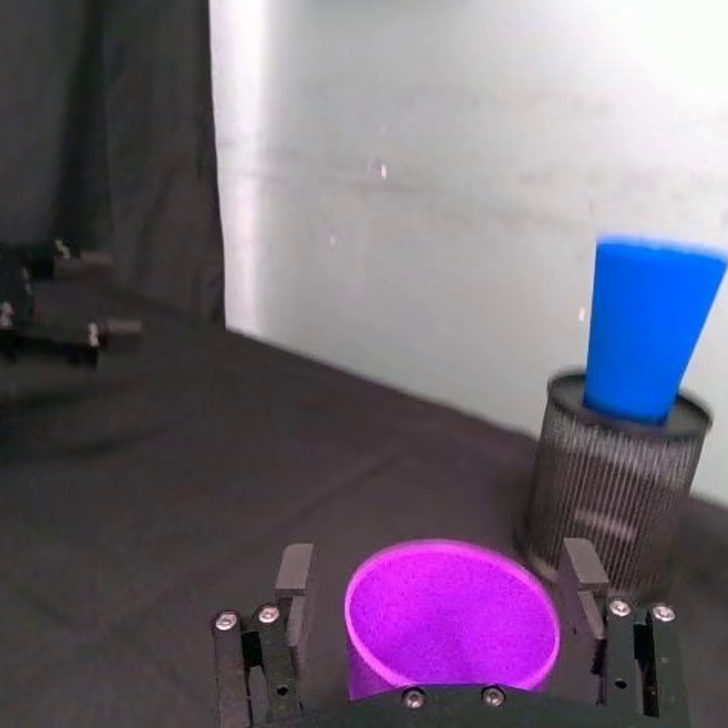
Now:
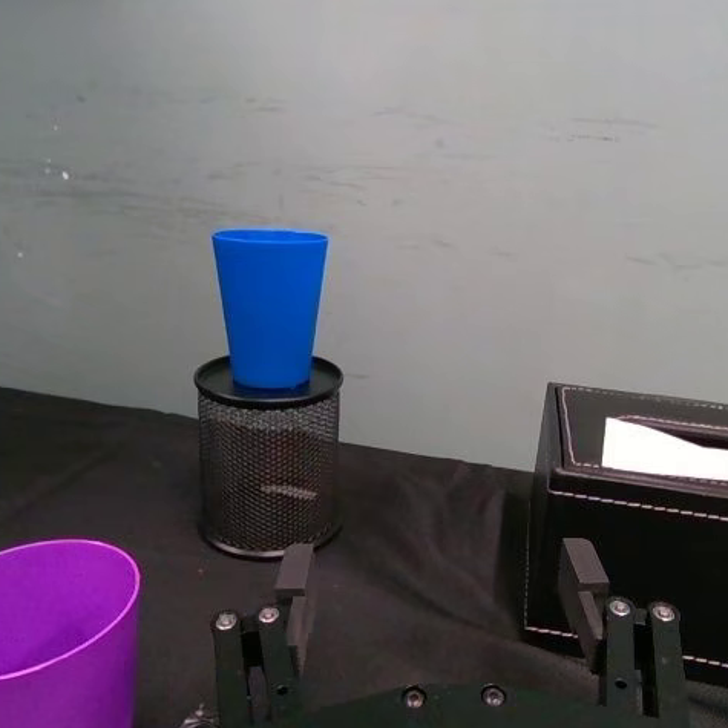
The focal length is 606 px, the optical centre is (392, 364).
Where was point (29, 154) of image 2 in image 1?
[356, 150]
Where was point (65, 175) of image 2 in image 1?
[383, 170]
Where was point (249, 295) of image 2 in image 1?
[627, 312]
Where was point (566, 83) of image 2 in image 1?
out of view
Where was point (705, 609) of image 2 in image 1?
out of view
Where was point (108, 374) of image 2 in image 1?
[389, 359]
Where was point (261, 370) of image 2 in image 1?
[620, 393]
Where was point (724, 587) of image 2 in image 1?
out of view
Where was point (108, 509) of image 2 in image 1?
[422, 499]
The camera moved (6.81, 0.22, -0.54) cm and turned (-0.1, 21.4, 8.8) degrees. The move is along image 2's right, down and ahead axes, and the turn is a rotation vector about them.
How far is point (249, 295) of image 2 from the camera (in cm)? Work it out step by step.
In image 1: (627, 312)
Lens distortion: small
Without the rotation = (627, 312) rotated by (0.1, -21.4, -8.8) degrees = (381, 298)
Parallax in x = 381 − 249 = 132 px
Pixels from centre = 381 − 392 = -11 px
Depth = (focal length × move right − pixels from centre × move ahead) / parallax = (606 × 6.81 − (-11) × (-0.54)) / 132 = (4126.86 − 5.94) / 132 = 4120.92 / 132 = 31.2 cm
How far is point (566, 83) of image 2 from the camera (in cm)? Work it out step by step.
In image 1: out of view, so can't triangulate
Depth by eye ≈ 64.5 cm
